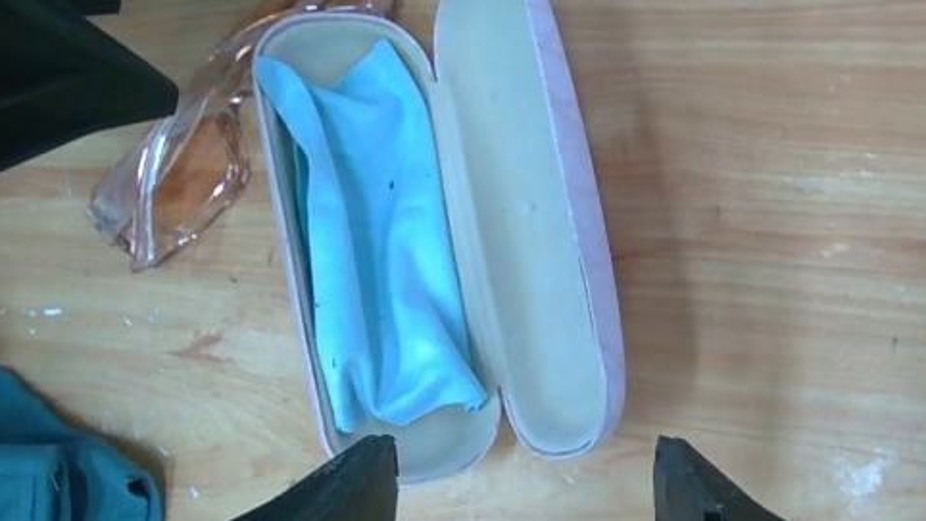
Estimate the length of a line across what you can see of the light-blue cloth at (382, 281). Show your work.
Real size ≈ 11.9 cm
Edges: (339, 82), (413, 420)
Size in the image = √((413 − 339)² + (420 − 82)²) = 346 px
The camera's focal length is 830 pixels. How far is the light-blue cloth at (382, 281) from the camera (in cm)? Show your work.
Depth = focal length × real size / size in the image = 830 × 11.9 / 346 = 28.5 cm
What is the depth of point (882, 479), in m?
0.26
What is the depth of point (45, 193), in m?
0.34
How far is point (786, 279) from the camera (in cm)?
26.6
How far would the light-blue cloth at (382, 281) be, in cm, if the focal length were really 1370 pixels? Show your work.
Depth = focal length × real size / size in the image = 1370 × 11.9 / 346 = 47.1 cm
